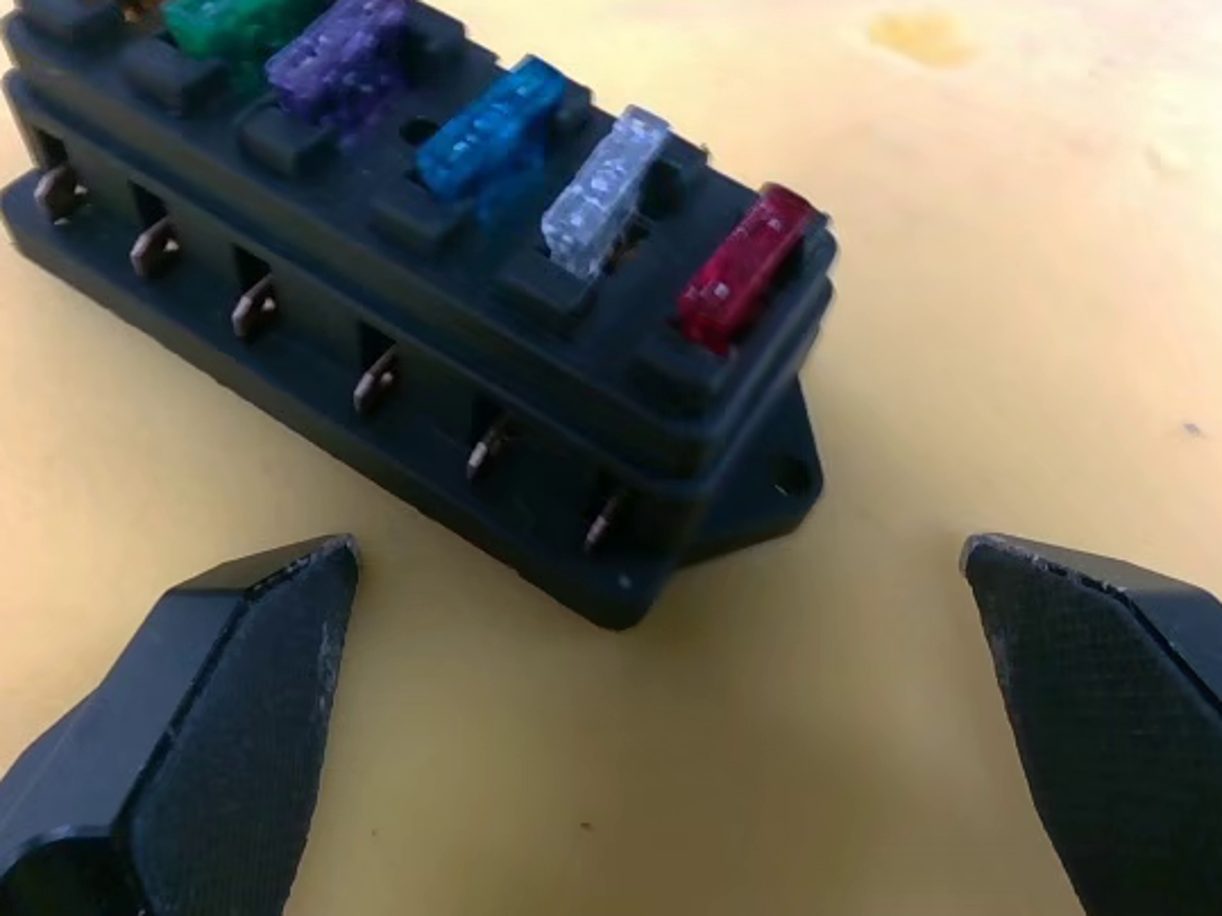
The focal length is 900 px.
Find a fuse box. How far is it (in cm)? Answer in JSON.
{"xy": [502, 291], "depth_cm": 8.5}
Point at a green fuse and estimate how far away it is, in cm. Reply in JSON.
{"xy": [245, 10], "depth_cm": 9.3}
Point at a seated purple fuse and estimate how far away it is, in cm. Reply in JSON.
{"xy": [336, 75], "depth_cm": 9.0}
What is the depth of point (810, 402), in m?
0.119
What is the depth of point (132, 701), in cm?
6.3
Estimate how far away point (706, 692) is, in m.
0.099
